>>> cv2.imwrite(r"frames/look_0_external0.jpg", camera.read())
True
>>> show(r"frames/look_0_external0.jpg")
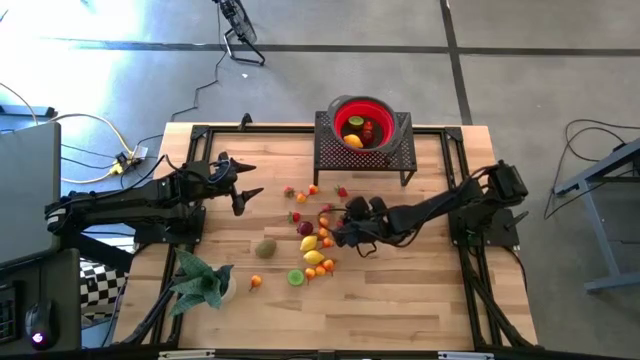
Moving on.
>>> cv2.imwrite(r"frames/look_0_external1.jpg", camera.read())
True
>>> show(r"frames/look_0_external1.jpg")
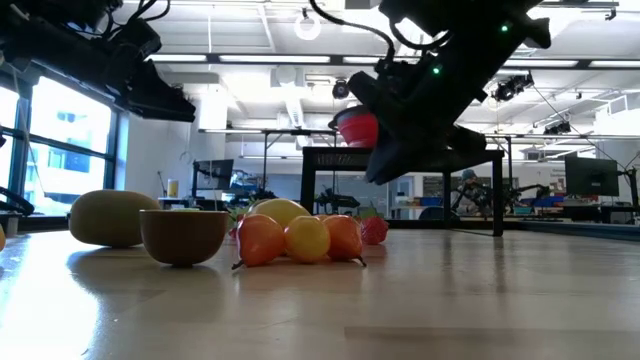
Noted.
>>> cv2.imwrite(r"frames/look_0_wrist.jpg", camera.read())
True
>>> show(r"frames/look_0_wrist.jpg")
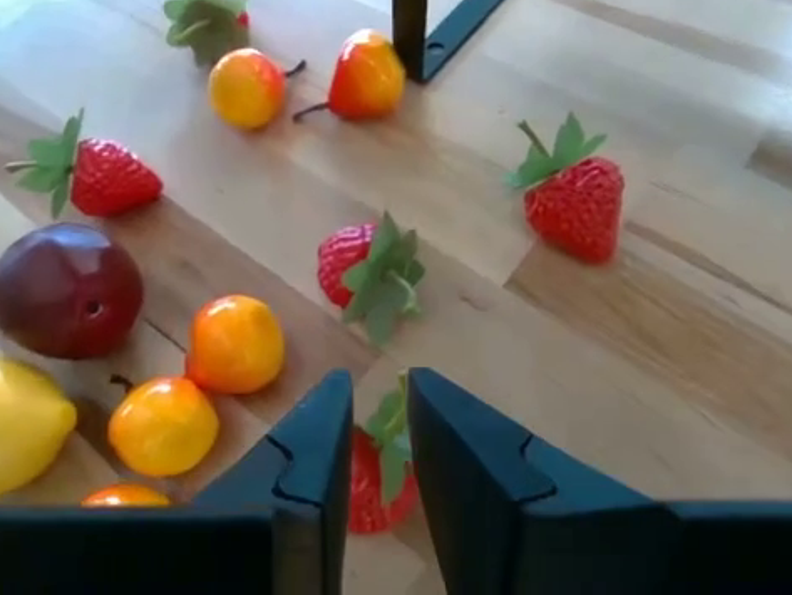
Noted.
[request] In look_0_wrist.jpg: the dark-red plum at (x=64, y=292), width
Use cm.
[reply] around 4.5 cm
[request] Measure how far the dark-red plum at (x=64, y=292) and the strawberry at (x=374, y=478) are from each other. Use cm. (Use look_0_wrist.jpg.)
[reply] around 11.1 cm
